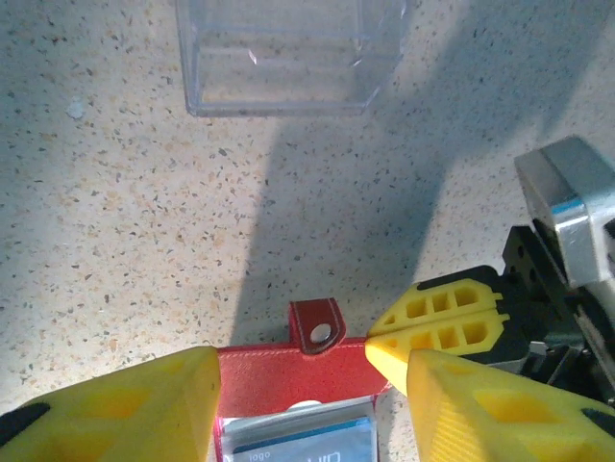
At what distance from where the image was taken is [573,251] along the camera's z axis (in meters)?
0.124

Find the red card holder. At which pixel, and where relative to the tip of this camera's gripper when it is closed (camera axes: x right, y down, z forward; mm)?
(273, 381), offset (-18, 39, 88)

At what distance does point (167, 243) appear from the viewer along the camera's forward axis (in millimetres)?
199

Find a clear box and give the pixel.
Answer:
[283,58]

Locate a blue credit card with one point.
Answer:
[303, 438]

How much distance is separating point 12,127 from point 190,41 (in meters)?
0.094

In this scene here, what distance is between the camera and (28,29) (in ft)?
0.563

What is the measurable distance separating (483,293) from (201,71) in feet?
0.592

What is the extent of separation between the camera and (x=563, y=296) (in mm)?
156

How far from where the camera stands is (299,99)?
0.715 feet

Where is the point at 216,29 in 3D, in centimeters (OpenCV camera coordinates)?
(-4.9, -10.8, 20.0)

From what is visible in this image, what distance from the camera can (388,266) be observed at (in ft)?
0.811

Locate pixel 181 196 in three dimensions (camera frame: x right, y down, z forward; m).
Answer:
(-0.068, -0.018, 0.200)

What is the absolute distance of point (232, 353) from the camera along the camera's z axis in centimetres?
16.5

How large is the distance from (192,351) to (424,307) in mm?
130

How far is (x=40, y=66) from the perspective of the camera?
0.571 ft

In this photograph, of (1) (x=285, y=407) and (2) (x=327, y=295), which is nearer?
(1) (x=285, y=407)

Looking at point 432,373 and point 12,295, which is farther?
point 12,295

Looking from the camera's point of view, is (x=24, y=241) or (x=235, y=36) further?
(x=235, y=36)

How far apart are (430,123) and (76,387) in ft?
0.794
